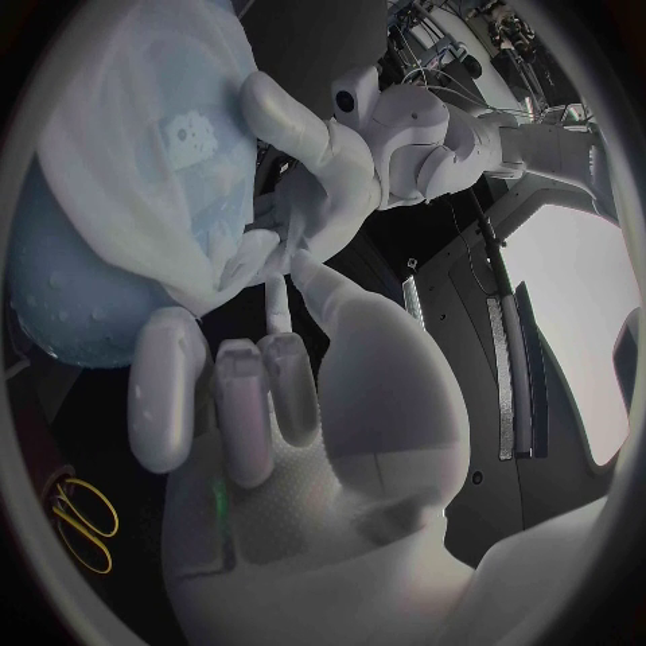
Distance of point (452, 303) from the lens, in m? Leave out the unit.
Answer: 1.808
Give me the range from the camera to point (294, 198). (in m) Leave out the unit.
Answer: 0.144
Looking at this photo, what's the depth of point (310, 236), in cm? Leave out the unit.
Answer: 14.4
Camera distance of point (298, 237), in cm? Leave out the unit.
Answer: 14.7
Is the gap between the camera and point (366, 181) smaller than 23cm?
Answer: Yes
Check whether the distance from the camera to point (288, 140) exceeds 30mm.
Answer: Yes
